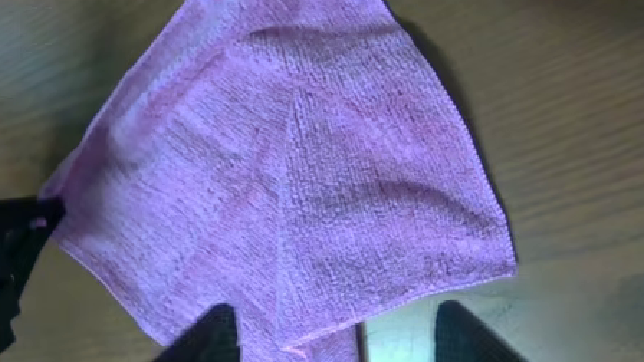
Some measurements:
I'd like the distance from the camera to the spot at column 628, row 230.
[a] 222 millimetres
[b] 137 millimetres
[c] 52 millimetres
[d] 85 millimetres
a

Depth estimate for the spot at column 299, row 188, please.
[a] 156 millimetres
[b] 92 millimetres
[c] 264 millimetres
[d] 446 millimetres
c

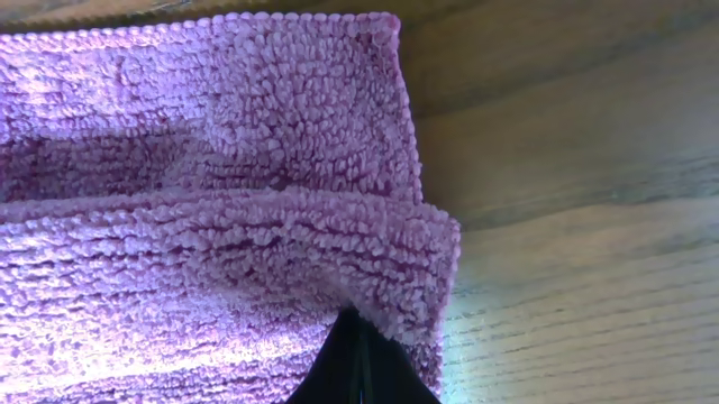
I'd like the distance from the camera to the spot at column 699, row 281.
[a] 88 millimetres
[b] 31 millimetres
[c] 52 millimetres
a

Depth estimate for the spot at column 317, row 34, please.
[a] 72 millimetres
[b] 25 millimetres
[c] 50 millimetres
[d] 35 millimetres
a

